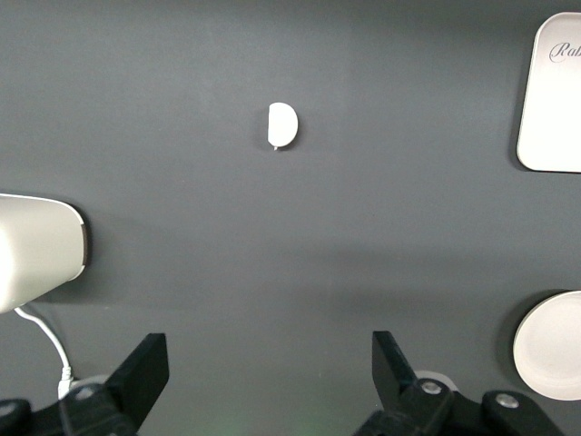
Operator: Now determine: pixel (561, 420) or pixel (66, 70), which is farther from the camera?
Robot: pixel (561, 420)
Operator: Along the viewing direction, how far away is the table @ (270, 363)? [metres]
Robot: 0.617
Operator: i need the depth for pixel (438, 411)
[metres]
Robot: 0.095
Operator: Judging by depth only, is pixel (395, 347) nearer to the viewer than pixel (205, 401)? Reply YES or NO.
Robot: YES.
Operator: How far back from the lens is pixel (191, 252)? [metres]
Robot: 0.582
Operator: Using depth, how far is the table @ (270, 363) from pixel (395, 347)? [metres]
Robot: 0.529
